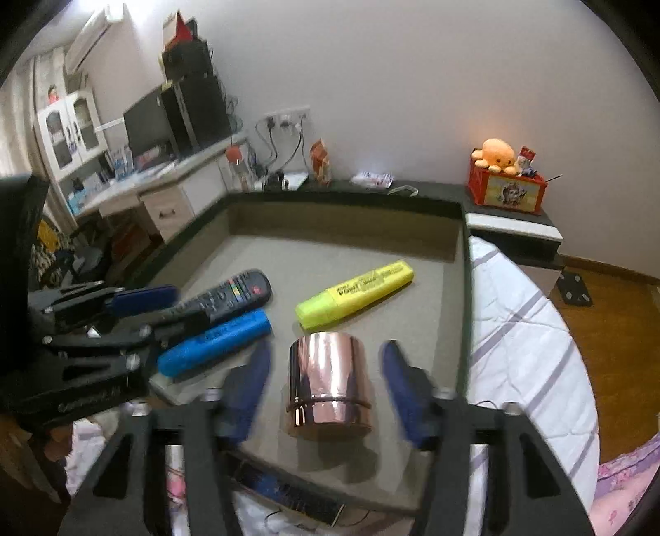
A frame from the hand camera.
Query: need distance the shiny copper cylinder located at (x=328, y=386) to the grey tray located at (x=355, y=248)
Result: 0.172 m.
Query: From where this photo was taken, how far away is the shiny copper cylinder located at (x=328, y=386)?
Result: 0.105 m.
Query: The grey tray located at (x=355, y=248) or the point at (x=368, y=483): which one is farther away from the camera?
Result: The grey tray located at (x=355, y=248).
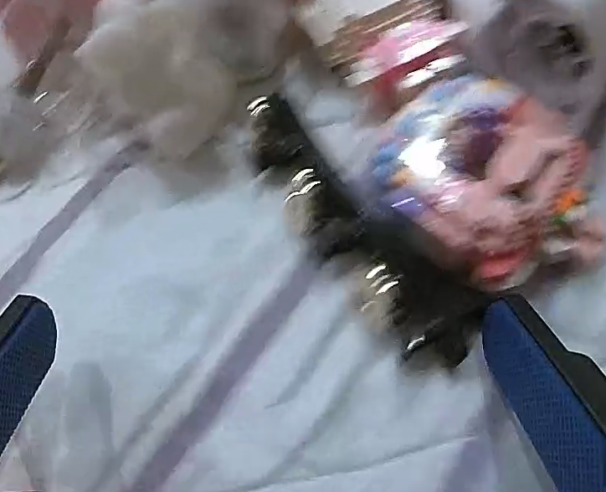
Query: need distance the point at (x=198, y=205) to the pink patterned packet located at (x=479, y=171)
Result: 0.074 m.
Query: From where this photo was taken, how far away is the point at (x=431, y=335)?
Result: 0.111 m.
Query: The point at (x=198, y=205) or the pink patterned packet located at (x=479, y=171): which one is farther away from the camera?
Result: The point at (x=198, y=205).
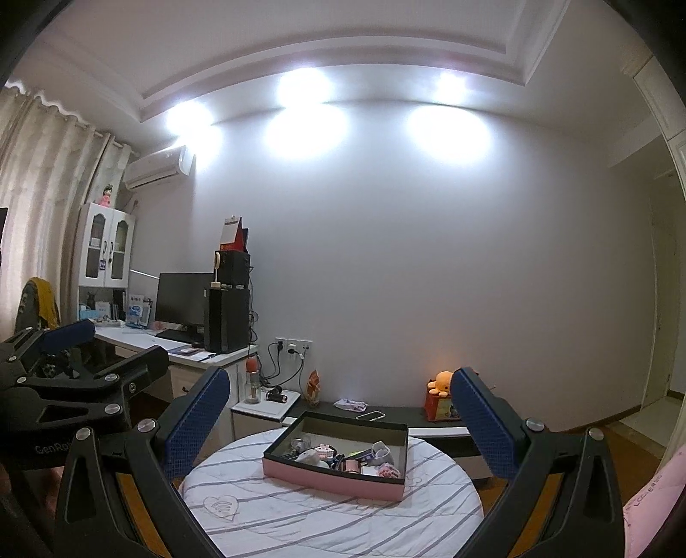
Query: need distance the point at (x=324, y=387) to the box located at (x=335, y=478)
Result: 1.217 m.
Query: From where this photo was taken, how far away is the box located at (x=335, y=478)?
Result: 0.397 m.
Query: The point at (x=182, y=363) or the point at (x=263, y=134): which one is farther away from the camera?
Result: The point at (x=263, y=134).
